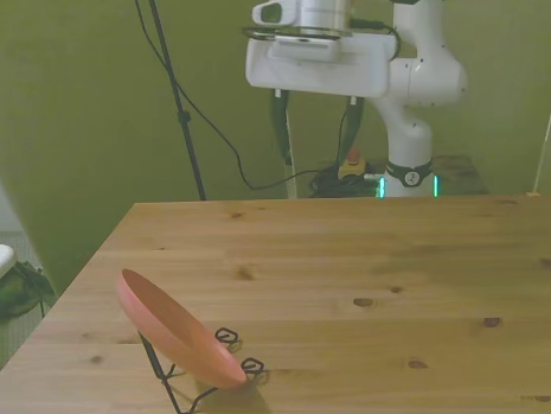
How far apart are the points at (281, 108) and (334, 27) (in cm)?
13.3
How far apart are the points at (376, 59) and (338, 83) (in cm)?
5.8
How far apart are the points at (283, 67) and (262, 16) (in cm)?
6.7
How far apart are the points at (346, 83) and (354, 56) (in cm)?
3.5
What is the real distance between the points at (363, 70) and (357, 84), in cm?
1.9
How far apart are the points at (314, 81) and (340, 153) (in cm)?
10.3
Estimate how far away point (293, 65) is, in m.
0.621
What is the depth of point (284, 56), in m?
0.622
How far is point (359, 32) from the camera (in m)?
0.600
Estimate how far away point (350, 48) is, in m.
0.596
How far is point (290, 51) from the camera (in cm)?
61.8
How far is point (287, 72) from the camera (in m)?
0.626
